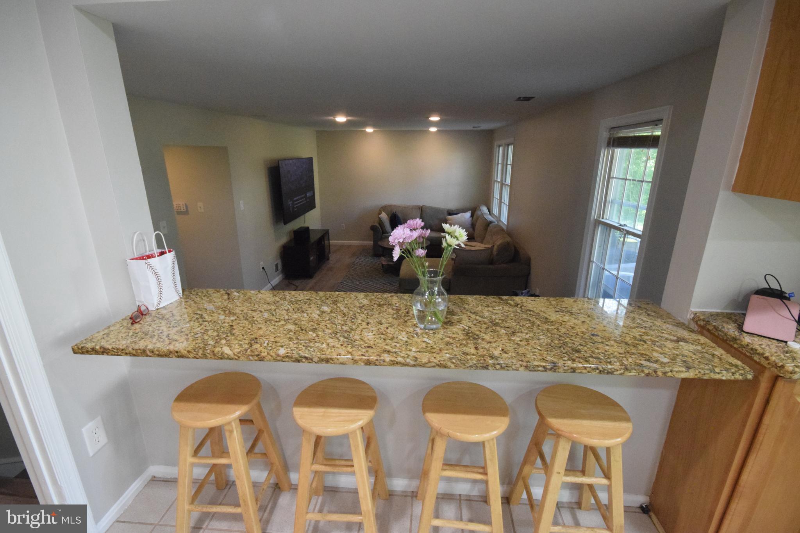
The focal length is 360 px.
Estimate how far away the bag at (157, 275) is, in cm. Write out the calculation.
Edge pixels: (138, 231), (158, 309)
Physical size ≈ 35.8 cm
Apparent size = √((158 − 138)² + (309 − 231)²) = 81 px
Depth = focal length × physical size ÷ apparent size = 360 × 35.8 ÷ 81 = 159.1 cm
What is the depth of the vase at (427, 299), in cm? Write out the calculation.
Edge pixels: (429, 268), (429, 329)
Physical size ≈ 23.9 cm
Apparent size = 329 − 268 = 61 px
Depth = focal length × physical size ÷ apparent size = 360 × 23.9 ÷ 61 = 141.0 cm
